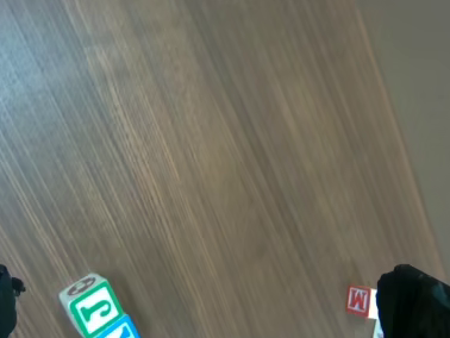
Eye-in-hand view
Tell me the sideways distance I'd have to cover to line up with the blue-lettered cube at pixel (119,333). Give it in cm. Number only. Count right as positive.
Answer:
-5.7
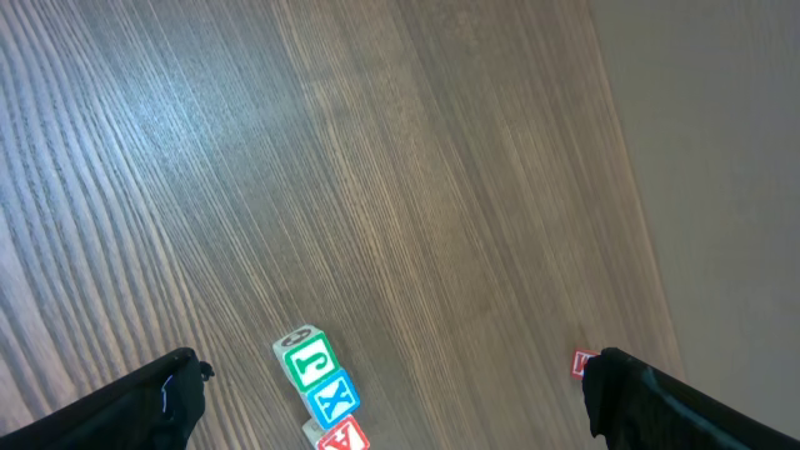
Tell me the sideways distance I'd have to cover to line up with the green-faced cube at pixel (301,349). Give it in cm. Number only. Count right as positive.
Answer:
-6.2
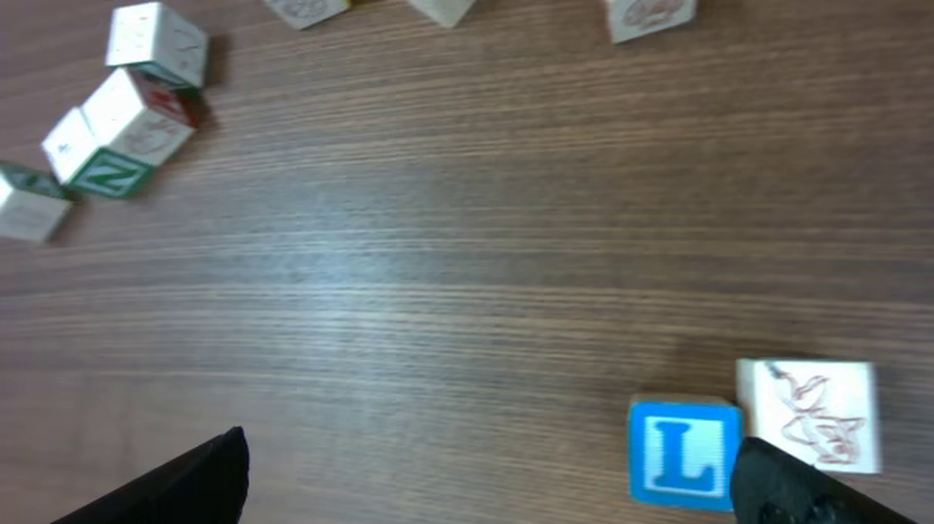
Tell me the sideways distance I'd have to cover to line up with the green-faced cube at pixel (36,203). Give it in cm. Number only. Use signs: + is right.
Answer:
-24.6
